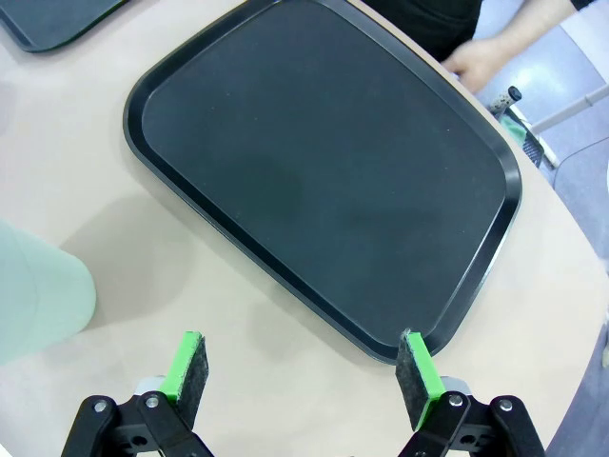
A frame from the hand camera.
Q: I want the one farther from the camera, the spot at <525, 210> or the spot at <168, 307>.
A: the spot at <525, 210>
Q: Would you say the spot at <577, 154> or the spot at <244, 348> is farther from the camera?
A: the spot at <577, 154>
Q: From the camera, how far is the spot at <80, 243>?
A: roughly 23.0 centimetres
Q: What's the distance between the spot at <525, 210> and the spot at <353, 248>?
A: roughly 21.6 centimetres
Q: Please report the distance between the lens and the spot at <272, 316>.
A: roughly 25.5 centimetres
Q: Can you tell if the spot at <353, 248> is more than 20 centimetres away from the camera?
A: yes
Q: From the spot at <244, 348>, how far is the spot at <168, 307>?
A: roughly 6.5 centimetres
Q: Can you estimate how far the spot at <577, 154> is from the spot at <272, 316>?
A: roughly 222.0 centimetres
